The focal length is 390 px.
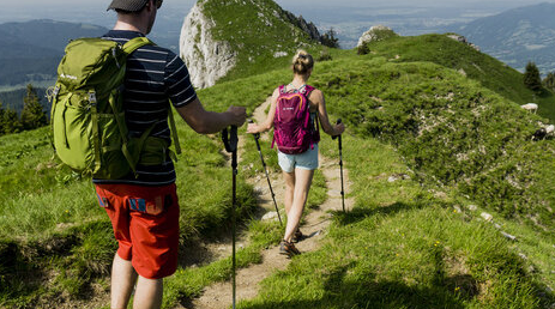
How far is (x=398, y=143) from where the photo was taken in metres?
19.4

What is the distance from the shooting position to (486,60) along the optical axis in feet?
172

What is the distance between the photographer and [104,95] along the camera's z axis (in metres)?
3.10

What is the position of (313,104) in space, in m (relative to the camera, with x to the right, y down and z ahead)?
(0.60, -0.87, 6.84)

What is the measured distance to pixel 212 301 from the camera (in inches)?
219

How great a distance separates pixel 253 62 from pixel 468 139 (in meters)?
40.9

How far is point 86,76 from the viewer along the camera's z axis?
9.87 ft

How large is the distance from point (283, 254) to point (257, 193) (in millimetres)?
3865

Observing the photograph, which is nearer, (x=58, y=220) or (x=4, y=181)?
(x=58, y=220)

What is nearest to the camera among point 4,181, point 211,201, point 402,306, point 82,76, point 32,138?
point 82,76

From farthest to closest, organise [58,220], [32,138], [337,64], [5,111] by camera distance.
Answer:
1. [5,111]
2. [337,64]
3. [32,138]
4. [58,220]

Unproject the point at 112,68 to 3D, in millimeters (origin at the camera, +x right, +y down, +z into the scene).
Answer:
(-1371, -710, 3088)

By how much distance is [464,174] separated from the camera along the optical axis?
1946 centimetres

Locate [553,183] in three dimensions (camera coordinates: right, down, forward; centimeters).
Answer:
(1258, 131, 1963)

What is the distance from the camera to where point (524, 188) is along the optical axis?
19.6 meters

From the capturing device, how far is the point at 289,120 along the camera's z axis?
675 centimetres

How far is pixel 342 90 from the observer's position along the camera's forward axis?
22925mm

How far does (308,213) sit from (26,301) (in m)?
5.99

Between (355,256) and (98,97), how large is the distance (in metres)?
4.78

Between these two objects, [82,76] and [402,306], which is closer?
[82,76]

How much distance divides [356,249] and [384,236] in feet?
2.24

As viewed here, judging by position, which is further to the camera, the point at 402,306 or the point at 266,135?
the point at 266,135

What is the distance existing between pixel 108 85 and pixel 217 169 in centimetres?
868
